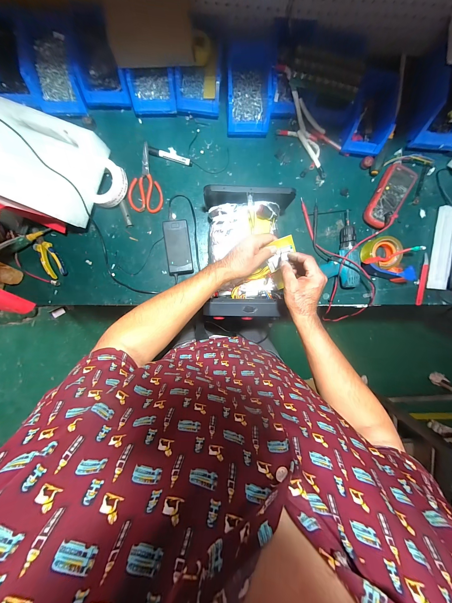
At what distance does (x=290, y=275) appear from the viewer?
1.442ft

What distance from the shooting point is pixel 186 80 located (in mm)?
571

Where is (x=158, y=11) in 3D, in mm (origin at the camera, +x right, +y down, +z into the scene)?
(-149, -636, 466)

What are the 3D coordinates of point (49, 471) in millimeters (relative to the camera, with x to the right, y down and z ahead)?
(-119, 114, 143)

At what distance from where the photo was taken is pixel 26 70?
52.0 cm

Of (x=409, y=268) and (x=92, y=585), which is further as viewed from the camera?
(x=409, y=268)

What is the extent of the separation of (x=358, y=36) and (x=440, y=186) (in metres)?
0.483

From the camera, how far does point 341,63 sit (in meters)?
0.512

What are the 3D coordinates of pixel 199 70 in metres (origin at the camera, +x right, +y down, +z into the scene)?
(-0.071, -0.621, 0.570)

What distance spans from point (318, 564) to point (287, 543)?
0.020m

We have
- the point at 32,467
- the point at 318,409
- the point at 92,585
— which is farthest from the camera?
the point at 318,409

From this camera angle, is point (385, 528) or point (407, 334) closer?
point (385, 528)

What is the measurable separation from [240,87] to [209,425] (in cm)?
82.2

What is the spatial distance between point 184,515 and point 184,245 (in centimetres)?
57.2

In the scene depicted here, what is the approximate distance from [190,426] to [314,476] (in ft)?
0.369

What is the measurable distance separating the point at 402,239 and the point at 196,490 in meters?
0.865

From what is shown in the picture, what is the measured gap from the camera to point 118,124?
604mm

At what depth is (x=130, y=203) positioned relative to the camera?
2.060 ft

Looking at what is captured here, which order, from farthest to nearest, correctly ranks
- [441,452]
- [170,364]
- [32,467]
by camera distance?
[441,452] > [170,364] > [32,467]

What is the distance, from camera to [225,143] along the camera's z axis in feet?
2.054

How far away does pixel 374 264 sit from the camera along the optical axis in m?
0.632

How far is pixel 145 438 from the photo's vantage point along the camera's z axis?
176 millimetres

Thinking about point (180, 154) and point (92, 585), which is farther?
point (180, 154)
